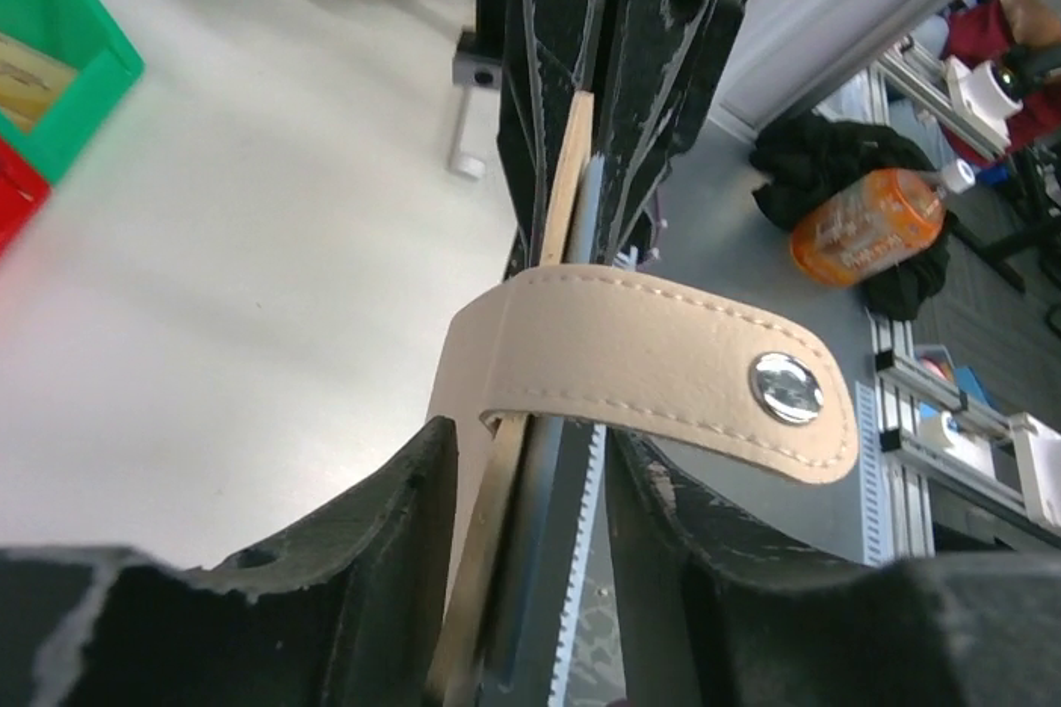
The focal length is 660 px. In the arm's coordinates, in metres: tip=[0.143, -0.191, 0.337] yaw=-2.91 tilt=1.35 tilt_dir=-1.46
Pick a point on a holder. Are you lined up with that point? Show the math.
Holder: at (627, 345)
Spot straight below the gripper: (529, 427)
Error right in the image ≈ -0.009 m (measured parallel to the ground, though from here the point appears right of the landing spot)
Error up in the image ≈ -0.004 m
Image right, in the arm's axes = (cos(yaw), sin(yaw)) = (cos(-2.91), sin(-2.91)) = (-0.973, -0.230)
Image up, in the arm's axes = (-sin(yaw), cos(yaw)) = (0.230, -0.973)
Move = error right × image right + error up × image up = -0.009 × (-0.973, -0.230) + (-0.004) × (0.230, -0.973) = (0.008, 0.006) m
New position = tip + move = (0.143, -0.191) + (0.008, 0.006) = (0.151, -0.185) m
Length of the move = √(0.008² + 0.006²) = 0.010 m
Lined up (within 0.02 m)? 0.010 < 0.02, so yes
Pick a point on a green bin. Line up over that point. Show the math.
Green bin: at (83, 126)
Spot straight below the gripper: (529, 427)
Error right in the image ≈ -0.178 m
Error up in the image ≈ 0.268 m
Image right, in the arm's axes = (cos(yaw), sin(yaw)) = (cos(-2.91), sin(-2.91)) = (-0.973, -0.230)
Image up, in the arm's axes = (-sin(yaw), cos(yaw)) = (0.230, -0.973)
Move = error right × image right + error up × image up = -0.178 × (-0.973, -0.230) + 0.268 × (0.230, -0.973) = (0.235, -0.220) m
New position = tip + move = (0.143, -0.191) + (0.235, -0.220) = (0.378, -0.411) m
Length of the move = √(0.235² + (-0.220)²) = 0.322 m
Lined up before the move (within 0.02 m)? 0.322 ≥ 0.02, so no
